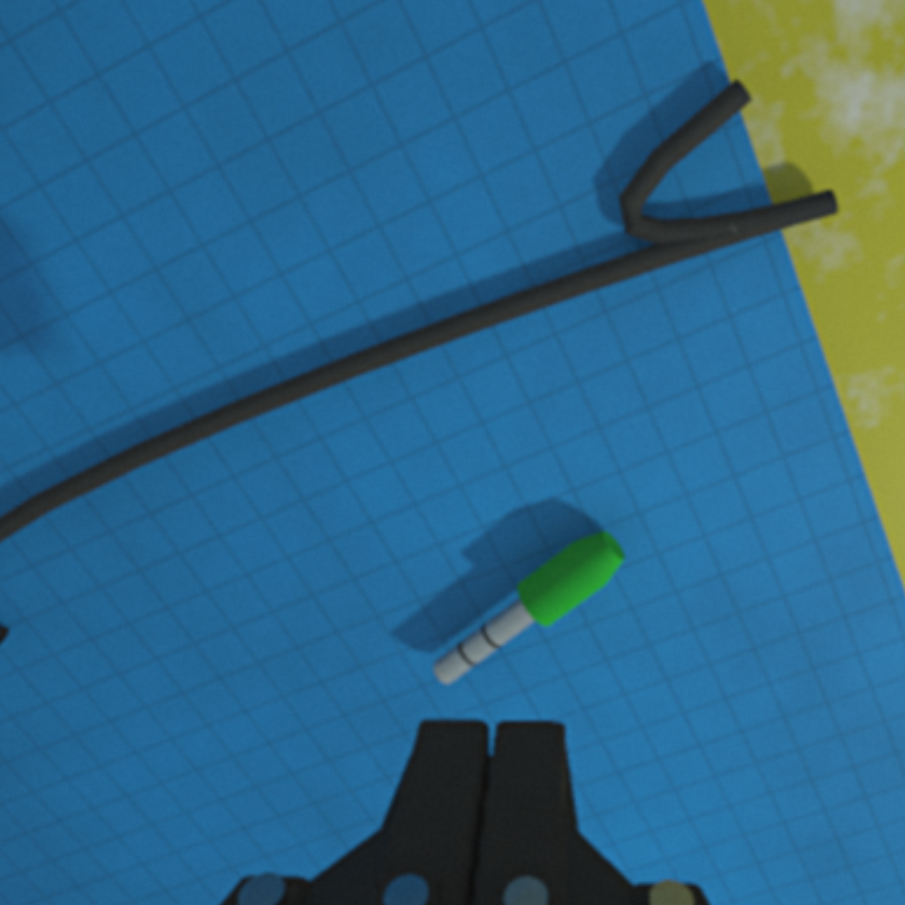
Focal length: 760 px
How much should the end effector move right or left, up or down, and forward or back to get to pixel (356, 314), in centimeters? 3.3 cm to the left; 4.9 cm up; 7.1 cm forward.
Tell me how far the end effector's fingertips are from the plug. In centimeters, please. Roughly 5.8 cm.
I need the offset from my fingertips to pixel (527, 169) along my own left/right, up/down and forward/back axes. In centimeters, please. 0.2 cm to the right; 7.7 cm up; 7.2 cm forward.
